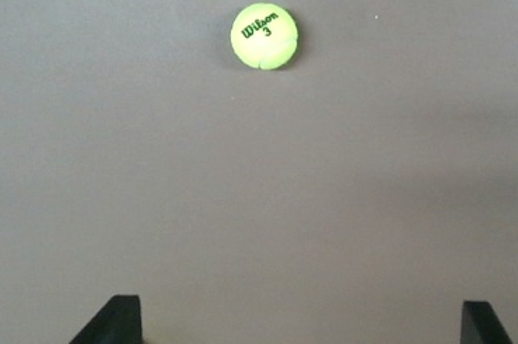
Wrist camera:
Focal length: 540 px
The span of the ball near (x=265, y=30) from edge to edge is 7cm.
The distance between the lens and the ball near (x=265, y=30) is 54cm.
